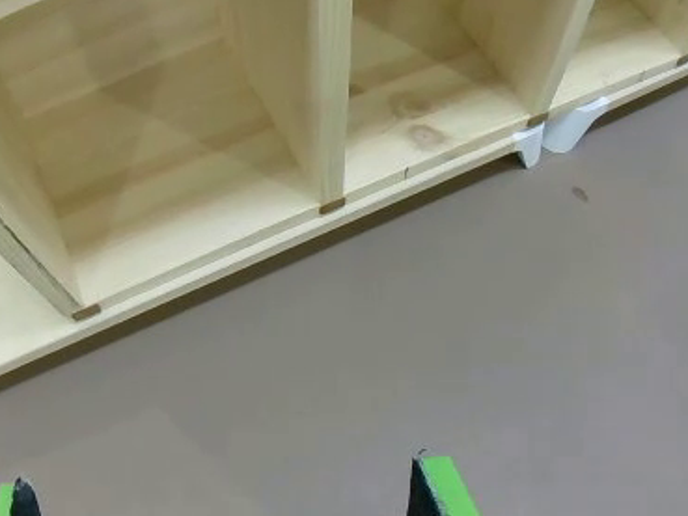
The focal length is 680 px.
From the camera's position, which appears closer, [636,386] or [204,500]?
[204,500]

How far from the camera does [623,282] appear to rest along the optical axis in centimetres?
53.6

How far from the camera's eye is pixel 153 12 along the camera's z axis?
47.5cm

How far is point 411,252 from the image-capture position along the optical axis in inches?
21.20

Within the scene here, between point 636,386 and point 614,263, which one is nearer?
point 636,386

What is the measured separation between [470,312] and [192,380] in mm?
219

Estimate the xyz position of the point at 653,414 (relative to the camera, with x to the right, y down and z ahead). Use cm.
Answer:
(24.9, 12.0, 49.0)

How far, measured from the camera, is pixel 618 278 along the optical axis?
536mm

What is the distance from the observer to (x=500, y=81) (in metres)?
0.529

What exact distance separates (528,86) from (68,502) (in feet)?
1.543

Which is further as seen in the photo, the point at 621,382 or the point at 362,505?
the point at 621,382

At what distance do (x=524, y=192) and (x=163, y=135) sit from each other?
11.91 inches

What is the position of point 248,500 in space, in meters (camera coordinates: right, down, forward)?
(-0.065, 0.172, 0.456)

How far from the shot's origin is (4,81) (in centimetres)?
45.3

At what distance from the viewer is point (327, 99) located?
14.62 inches

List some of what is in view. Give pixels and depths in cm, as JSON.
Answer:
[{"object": "wooden shelf", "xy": [220, 71], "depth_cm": 52.3}]

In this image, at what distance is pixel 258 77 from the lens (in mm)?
496

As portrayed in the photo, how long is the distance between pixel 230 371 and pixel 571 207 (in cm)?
31.7
